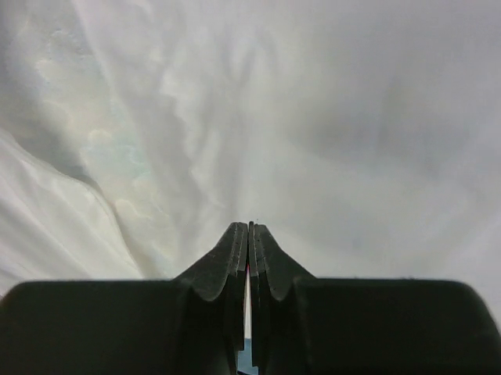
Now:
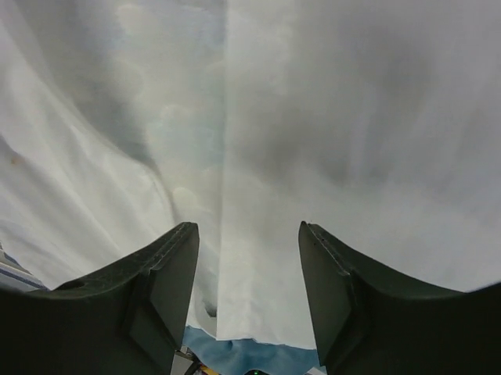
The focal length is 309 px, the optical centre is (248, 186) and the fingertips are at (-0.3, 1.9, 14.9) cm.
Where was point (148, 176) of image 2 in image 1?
[90, 193]
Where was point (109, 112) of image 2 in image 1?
[49, 143]
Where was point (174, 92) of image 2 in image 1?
[93, 120]
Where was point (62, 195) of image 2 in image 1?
[24, 222]
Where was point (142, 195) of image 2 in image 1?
[89, 211]
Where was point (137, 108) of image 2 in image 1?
[69, 137]
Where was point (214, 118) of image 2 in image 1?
[129, 136]
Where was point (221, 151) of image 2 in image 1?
[142, 163]
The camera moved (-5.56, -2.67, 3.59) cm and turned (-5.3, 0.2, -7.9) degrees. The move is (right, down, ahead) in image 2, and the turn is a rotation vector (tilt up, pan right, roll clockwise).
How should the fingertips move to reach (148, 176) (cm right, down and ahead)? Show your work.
Same point in image 1: (90, 193)
Lens distortion: small
With the camera's turn undone = (90, 193) rotated by (5.3, -0.2, 7.9) degrees = (90, 142)
Shift in x = 90 − 148 = -58 px
Pixels from centre = 90 − 248 = -158 px
Depth = (focal length × move right − pixels from centre × move ahead) ÷ shift = (309 × (-5.56) − (-158) × 3.59) ÷ (-58) = (-1718.04 − (-567.22)) ÷ (-58) = -1150.82 ÷ (-58) = 19.8 cm
Right of the camera = (x − centre x) × depth ÷ focal length = (148 − 248) × 19.8 ÷ 309 = -6.4 cm
Down from the camera = (y − centre y) × depth ÷ focal length = (176 − 186) × 19.8 ÷ 309 = -0.6 cm
From the fingertips = (right, down, depth) − fingertips = (-6.4, -0.6, 19.8) − (-0.3, 1.9, 14.9) = (-6.1, -2.5, 4.9) cm
Between the fingers? no
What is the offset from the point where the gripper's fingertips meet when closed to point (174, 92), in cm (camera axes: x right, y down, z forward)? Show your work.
Same point in image 1: (93, 120)
Lens distortion: small
With the camera's turn undone = (93, 120) rotated by (5.3, -0.2, 7.9) degrees = (100, 68)
Shift in x = 100 − 174 = -74 px
Pixels from centre = 100 − 248 = -148 px
Depth = (focal length × move right − pixels from centre × move ahead) ÷ shift = (309 × (-5.56) − (-148) × 3.59) ÷ (-74) = (-1718.04 − (-531.32)) ÷ (-74) = -1186.72 ÷ (-74) = 16.0 cm
Right of the camera = (x − centre x) × depth ÷ focal length = (174 − 248) × 16.0 ÷ 309 = -3.8 cm
Down from the camera = (y − centre y) × depth ÷ focal length = (92 − 186) × 16.0 ÷ 309 = -4.9 cm
From the fingertips = (right, down, depth) − fingertips = (-3.8, -4.9, 16.0) − (-0.3, 1.9, 14.9) = (-3.5, -6.8, 1.1) cm
Between the fingers? no
